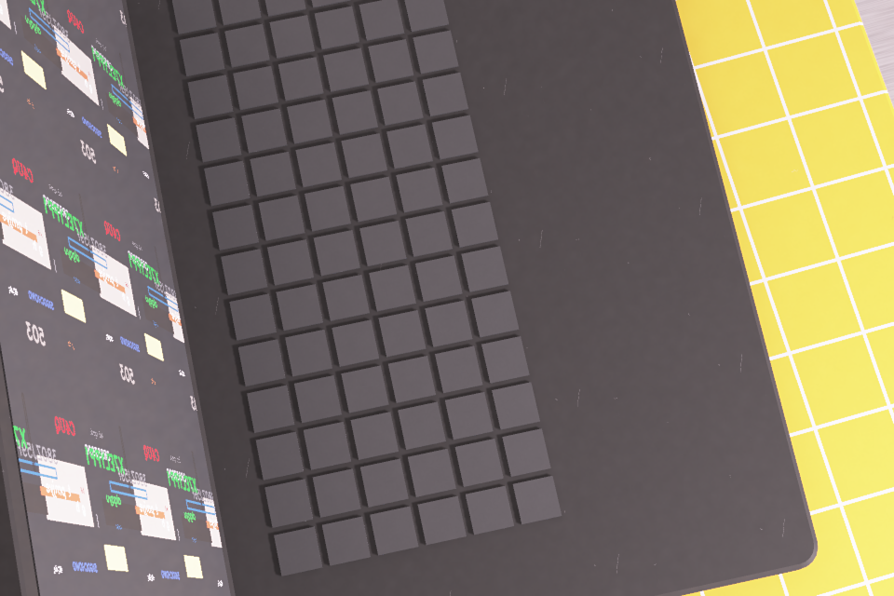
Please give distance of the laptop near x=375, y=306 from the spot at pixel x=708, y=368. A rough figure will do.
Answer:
approx. 135 mm
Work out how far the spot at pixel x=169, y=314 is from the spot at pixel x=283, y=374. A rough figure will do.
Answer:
approx. 52 mm
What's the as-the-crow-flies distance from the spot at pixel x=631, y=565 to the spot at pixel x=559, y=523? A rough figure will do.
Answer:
approx. 32 mm
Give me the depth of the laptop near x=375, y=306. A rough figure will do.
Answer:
approx. 667 mm
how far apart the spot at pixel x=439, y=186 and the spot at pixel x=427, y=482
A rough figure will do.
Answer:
approx. 121 mm
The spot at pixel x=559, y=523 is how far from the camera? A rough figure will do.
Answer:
approx. 648 mm
